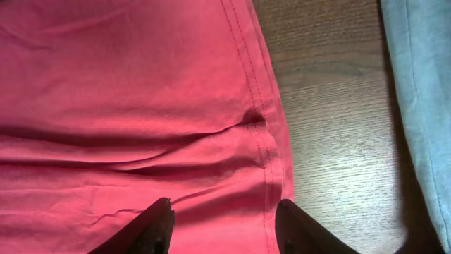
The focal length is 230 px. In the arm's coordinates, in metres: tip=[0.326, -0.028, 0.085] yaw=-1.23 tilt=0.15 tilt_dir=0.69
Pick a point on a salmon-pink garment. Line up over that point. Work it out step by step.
Salmon-pink garment: pixel (143, 118)
Where the gripper would land: (230, 136)
Error right in the image ≈ -0.071 m
Error up in the image ≈ 0.013 m
Image right, in the arm's axes = (cos(yaw), sin(yaw)) = (cos(-1.23), sin(-1.23)) = (0.334, -0.942)
Image up, in the arm's axes = (-sin(yaw), cos(yaw)) = (0.942, 0.334)
Move = error right × image right + error up × image up = -0.071 × (0.334, -0.942) + 0.013 × (0.942, 0.334) = (-0.011, 0.071) m
Goal = tip + move = (0.326, -0.028) + (-0.011, 0.071) = (0.315, 0.043) m
Distance to move = √((-0.011)² + 0.071²) = 0.072 m
Already lined up (within 0.02 m)? 0.072 ≥ 0.02, so no
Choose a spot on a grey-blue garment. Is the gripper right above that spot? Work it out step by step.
Grey-blue garment: pixel (417, 18)
Where the gripper would land: (230, 136)
Error right in the image ≈ 0.118 m
Error up in the image ≈ 0.085 m
Image right, in the arm's axes = (cos(yaw), sin(yaw)) = (cos(-1.23), sin(-1.23)) = (0.334, -0.942)
Image up, in the arm's axes = (-sin(yaw), cos(yaw)) = (0.942, 0.334)
Move = error right × image right + error up × image up = 0.118 × (0.334, -0.942) + 0.085 × (0.942, 0.334) = (0.119, -0.083) m
Goal = tip + move = (0.326, -0.028) + (0.119, -0.083) = (0.445, -0.111) m
Distance to move = √(0.119² + (-0.083)²) = 0.145 m
Lined up (within 0.02 m)? 0.145 ≥ 0.02, so no
